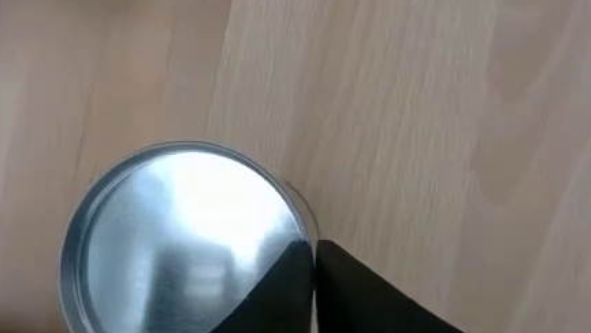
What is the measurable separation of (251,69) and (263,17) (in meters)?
0.027

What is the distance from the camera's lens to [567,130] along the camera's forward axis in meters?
0.209

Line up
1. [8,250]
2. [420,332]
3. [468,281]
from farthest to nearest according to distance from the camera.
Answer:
[8,250], [468,281], [420,332]

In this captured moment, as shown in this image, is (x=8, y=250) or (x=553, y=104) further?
(x=8, y=250)

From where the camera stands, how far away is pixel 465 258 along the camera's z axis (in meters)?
0.206

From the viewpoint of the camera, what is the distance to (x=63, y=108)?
0.268m

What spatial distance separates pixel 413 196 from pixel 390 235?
2.1 cm

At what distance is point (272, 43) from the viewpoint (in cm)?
22.0

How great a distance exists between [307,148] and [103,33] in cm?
15.6

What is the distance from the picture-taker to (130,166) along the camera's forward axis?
12.2 cm

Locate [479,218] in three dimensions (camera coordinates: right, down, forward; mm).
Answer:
(84, 24, 207)

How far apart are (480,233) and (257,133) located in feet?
0.373

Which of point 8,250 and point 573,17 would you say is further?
point 8,250

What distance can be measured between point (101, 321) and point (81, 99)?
0.187m

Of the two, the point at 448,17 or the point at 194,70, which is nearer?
the point at 448,17

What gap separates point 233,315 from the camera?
0.066 m

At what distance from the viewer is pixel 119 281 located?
0.400ft

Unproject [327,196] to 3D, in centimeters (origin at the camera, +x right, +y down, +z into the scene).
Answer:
(1.5, 1.4, 21.2)

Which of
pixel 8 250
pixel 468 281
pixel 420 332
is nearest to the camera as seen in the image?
pixel 420 332

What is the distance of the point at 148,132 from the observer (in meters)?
0.263

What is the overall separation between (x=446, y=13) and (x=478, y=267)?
0.393 ft

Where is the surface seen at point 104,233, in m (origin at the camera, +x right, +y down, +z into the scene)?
(-0.054, 0.019, 0.122)

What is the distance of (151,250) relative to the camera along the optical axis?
12.2 cm
